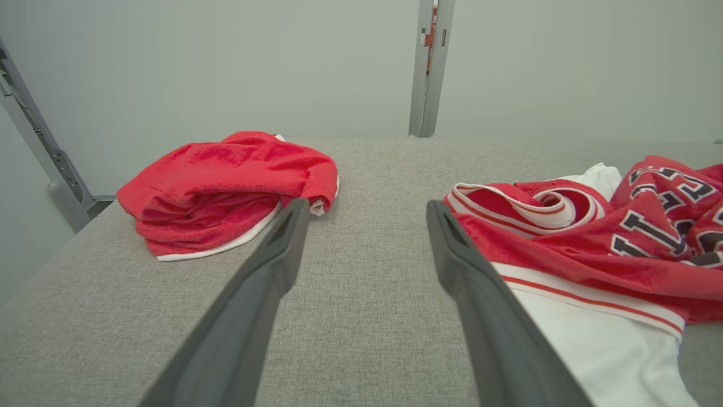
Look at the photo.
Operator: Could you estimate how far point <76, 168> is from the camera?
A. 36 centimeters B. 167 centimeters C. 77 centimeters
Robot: C. 77 centimeters
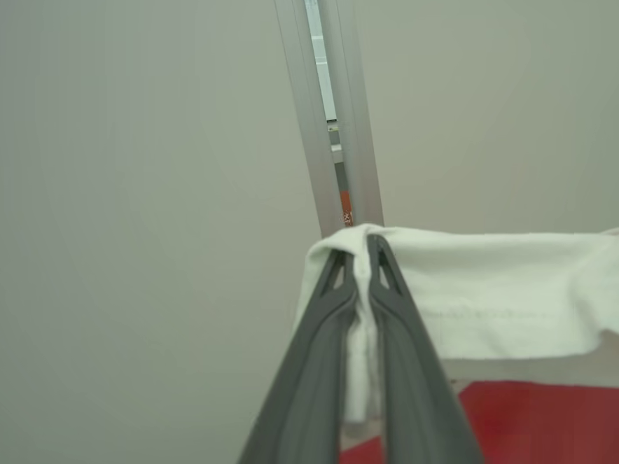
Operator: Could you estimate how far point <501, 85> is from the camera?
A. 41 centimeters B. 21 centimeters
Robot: A. 41 centimeters
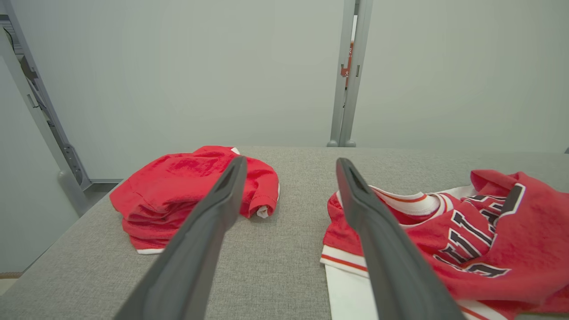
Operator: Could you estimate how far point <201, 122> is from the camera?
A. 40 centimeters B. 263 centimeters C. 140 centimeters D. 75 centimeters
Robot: D. 75 centimeters
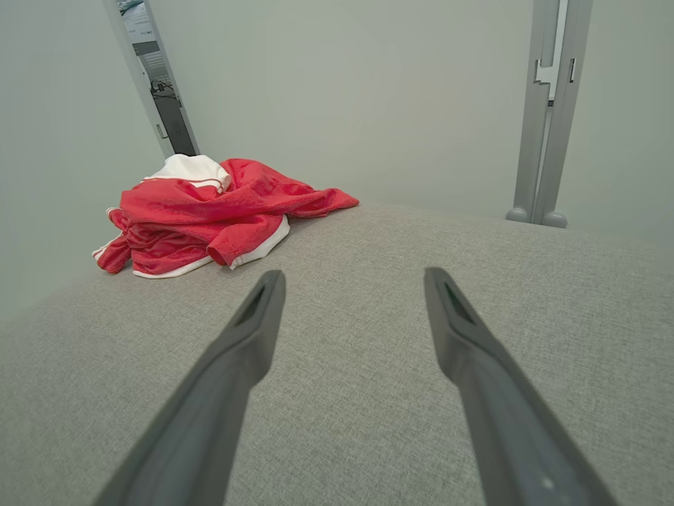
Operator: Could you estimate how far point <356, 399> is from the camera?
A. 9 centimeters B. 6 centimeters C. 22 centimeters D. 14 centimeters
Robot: C. 22 centimeters
